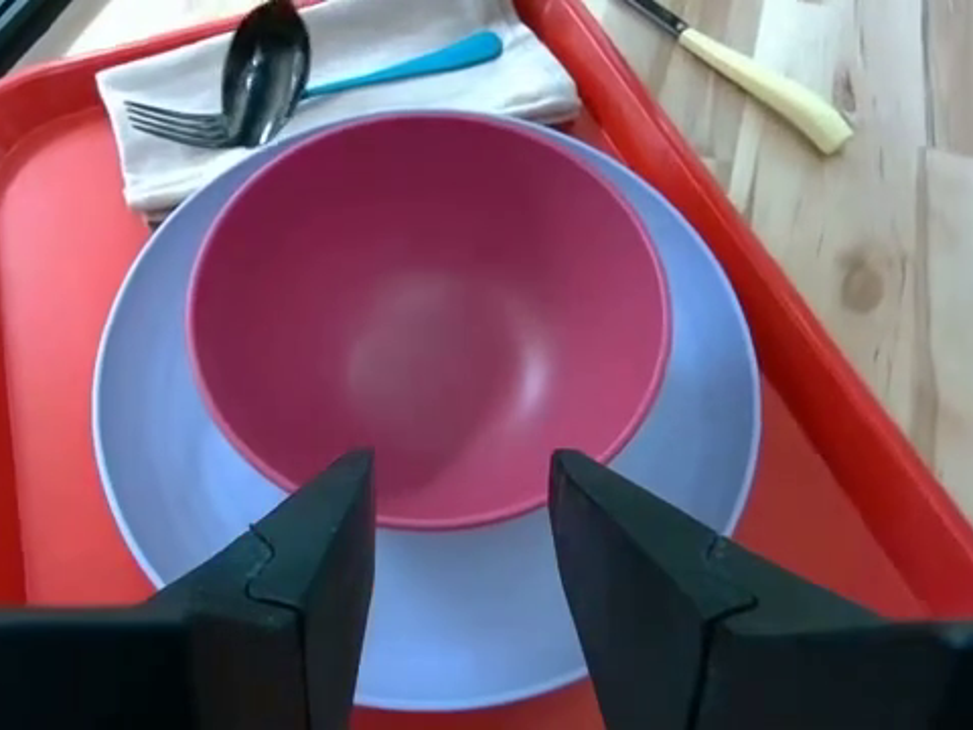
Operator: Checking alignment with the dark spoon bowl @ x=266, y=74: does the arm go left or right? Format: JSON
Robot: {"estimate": "left"}
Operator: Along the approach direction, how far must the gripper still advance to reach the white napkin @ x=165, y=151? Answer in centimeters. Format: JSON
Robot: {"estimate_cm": 25.2}
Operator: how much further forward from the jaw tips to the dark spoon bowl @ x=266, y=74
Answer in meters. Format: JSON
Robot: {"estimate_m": 0.276}
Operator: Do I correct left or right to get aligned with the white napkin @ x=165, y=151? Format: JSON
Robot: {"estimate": "left"}
